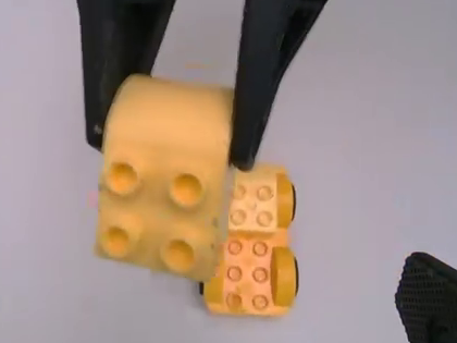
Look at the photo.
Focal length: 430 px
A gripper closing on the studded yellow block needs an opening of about 3.1 cm.
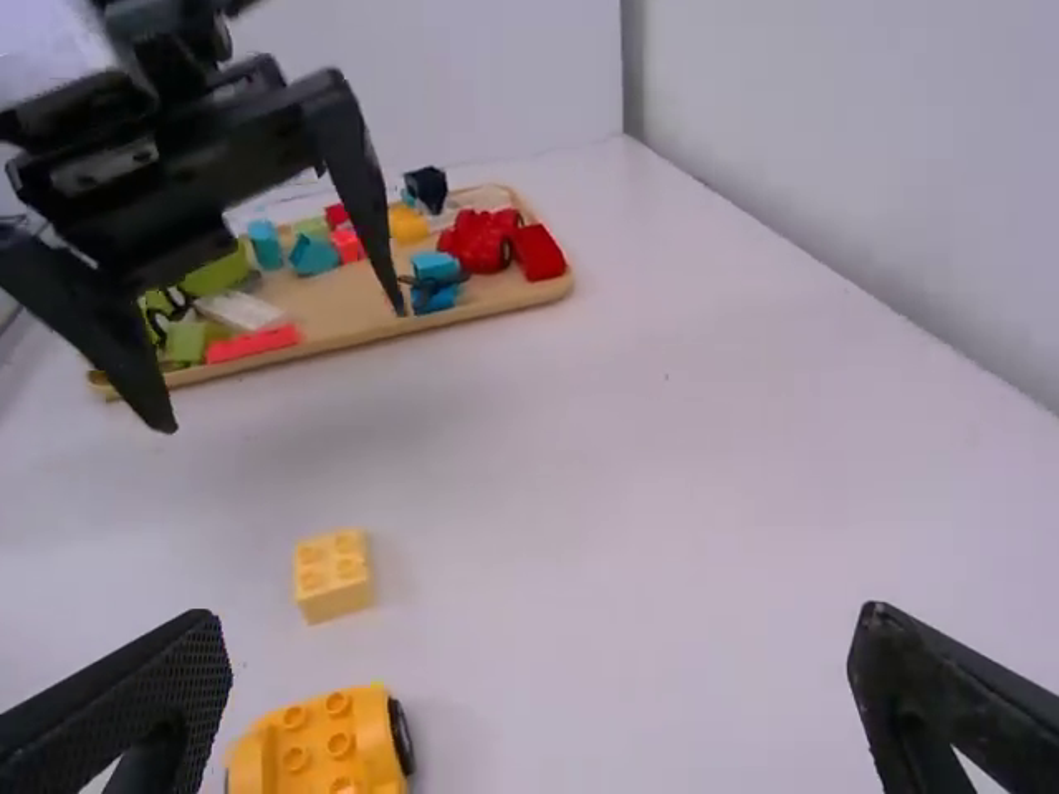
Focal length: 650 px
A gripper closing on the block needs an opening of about 3.6 cm.
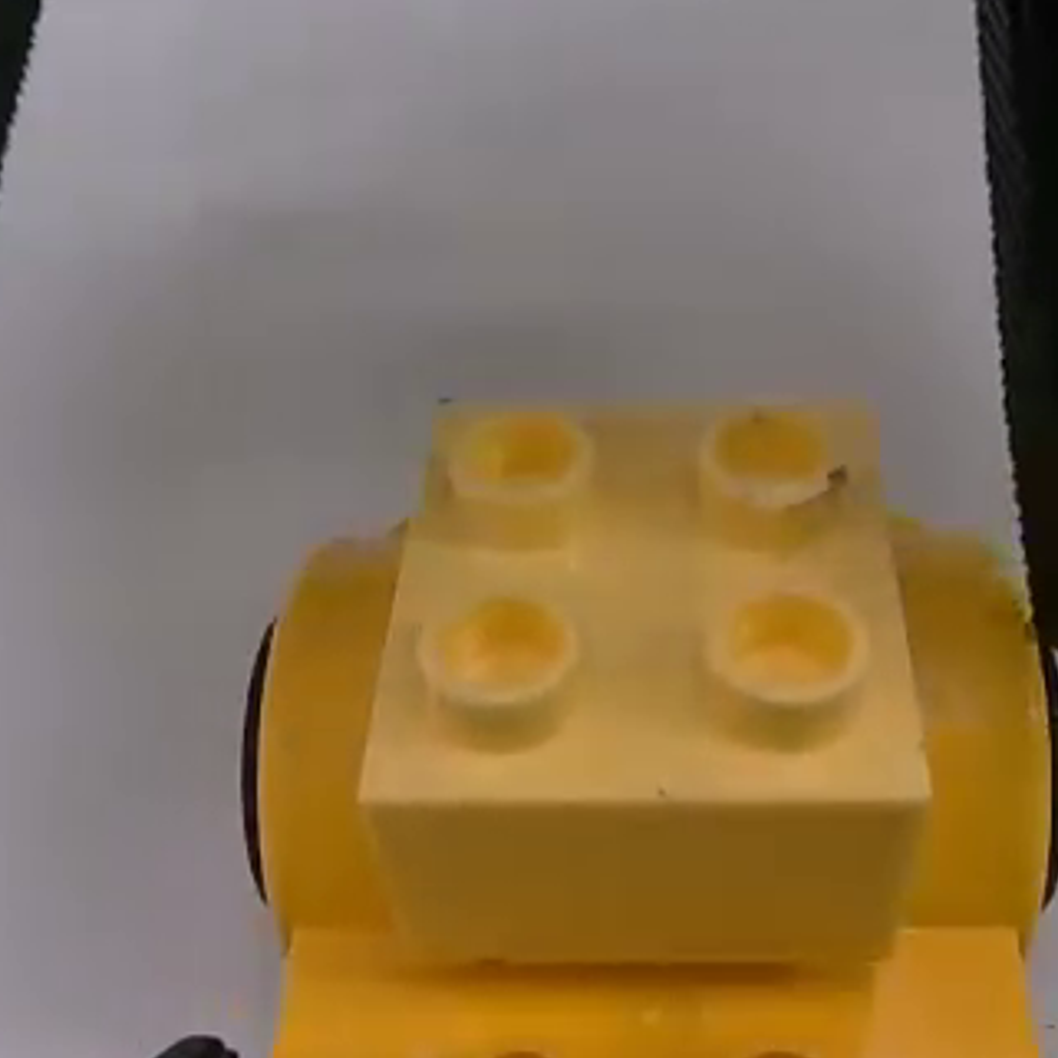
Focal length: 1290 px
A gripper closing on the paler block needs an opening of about 3.3 cm.
